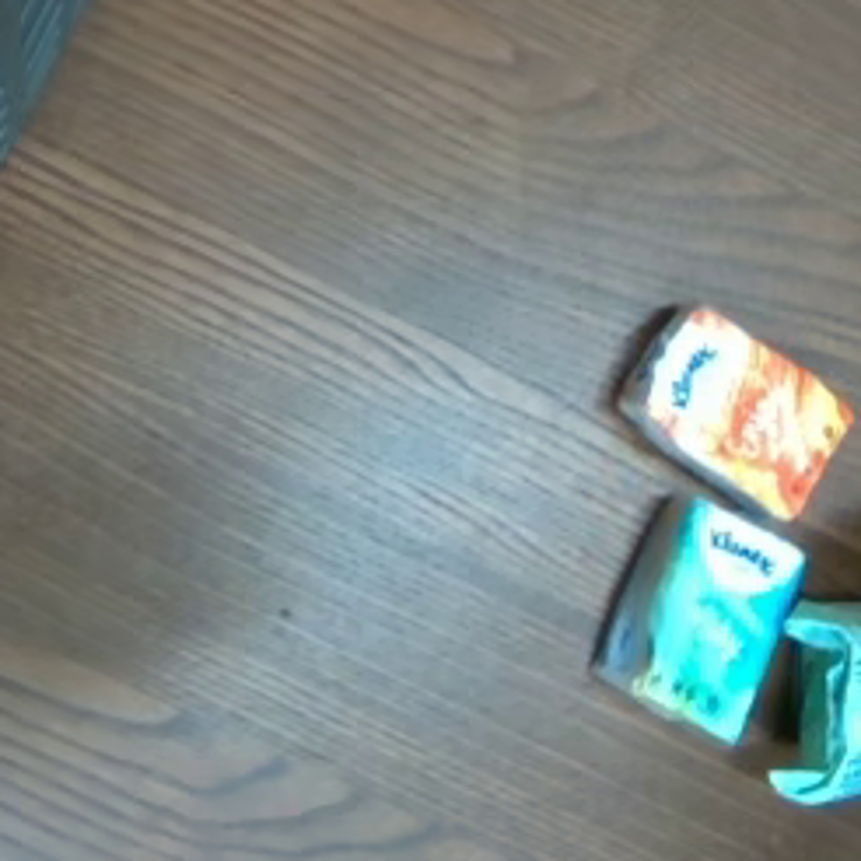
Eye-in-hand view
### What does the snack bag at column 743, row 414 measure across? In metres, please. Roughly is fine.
Looks like 0.05 metres.

